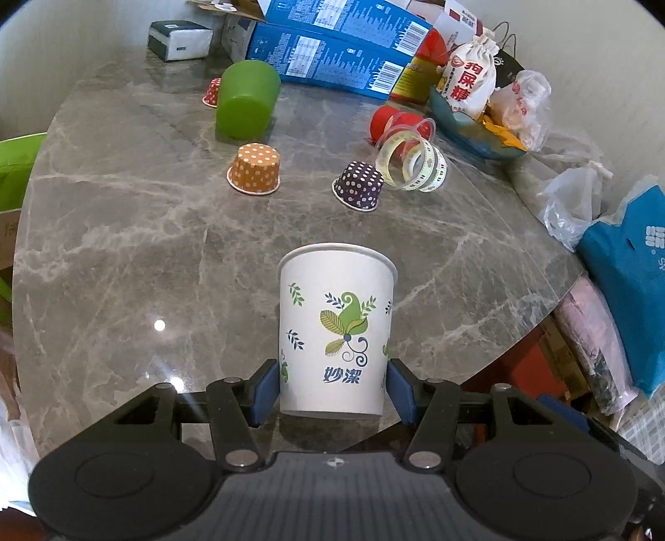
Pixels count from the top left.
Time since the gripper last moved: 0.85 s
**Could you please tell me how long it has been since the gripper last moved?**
0.85 seconds

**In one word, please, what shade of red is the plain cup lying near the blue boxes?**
Green

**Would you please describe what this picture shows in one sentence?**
A black gripper with blue pads is at a white cup with a leaf design, above a grey marble-patterned table that also holds small polka-dot cups, a green cup, tape, boxes and bags.

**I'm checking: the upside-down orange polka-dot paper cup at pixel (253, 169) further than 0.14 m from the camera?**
Yes

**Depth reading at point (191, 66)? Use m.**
Approx. 0.375 m

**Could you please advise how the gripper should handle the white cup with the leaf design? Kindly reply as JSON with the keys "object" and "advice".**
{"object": "white cup with leaf design", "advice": "Grip it gently by its sides so that it isn't crushed, and keep it steady while moving it."}

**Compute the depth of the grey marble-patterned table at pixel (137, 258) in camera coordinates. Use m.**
Approx. 0.178 m

